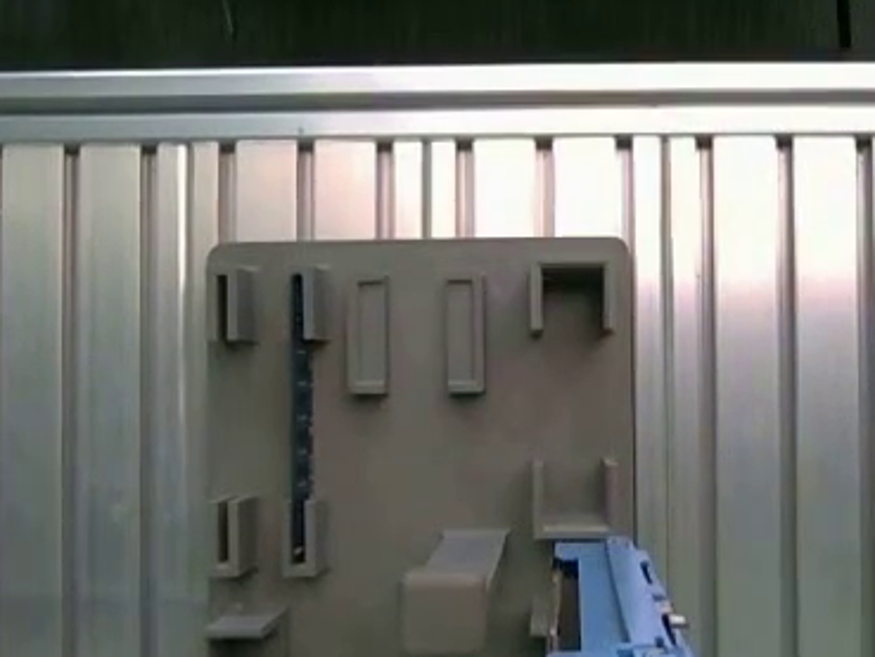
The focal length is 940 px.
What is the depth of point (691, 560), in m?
0.46
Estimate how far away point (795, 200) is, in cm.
46.3
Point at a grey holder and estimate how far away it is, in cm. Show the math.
Pixel: (423, 421)
Edge pixels: (209, 466), (631, 466)
Size in pixels = 631 - 209 = 422 px
True size ~ 20.5 cm
Depth = focal length * true size / size in pixels = 940 * 20.5 / 422 = 45.7 cm
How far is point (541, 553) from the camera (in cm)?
45.2
